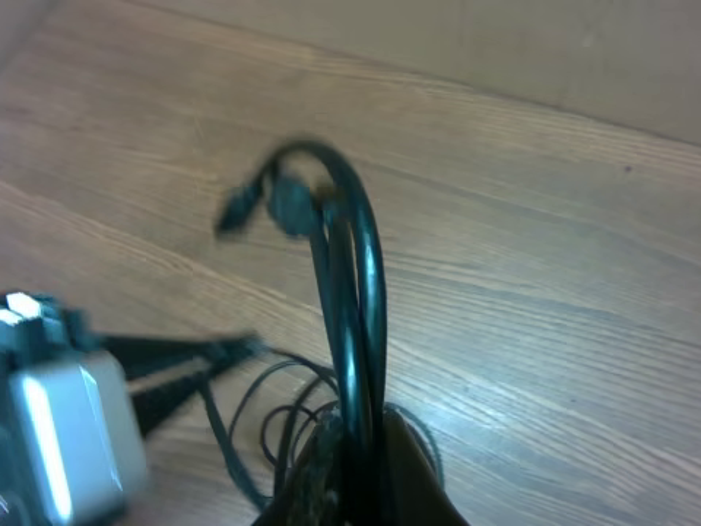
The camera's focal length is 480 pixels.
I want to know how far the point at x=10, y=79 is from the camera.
From the lens, the point at x=10, y=79 is about 80.3 cm away.
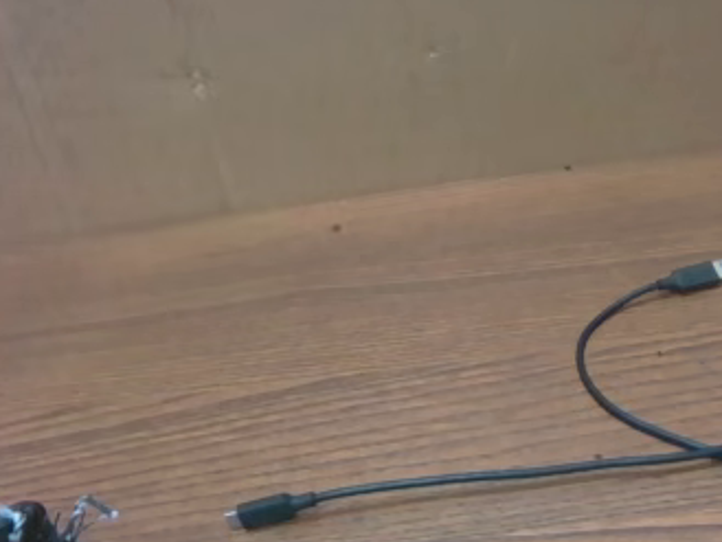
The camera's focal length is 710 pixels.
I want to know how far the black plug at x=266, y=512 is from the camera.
From the lens, the black plug at x=266, y=512 is about 31.8 cm away.
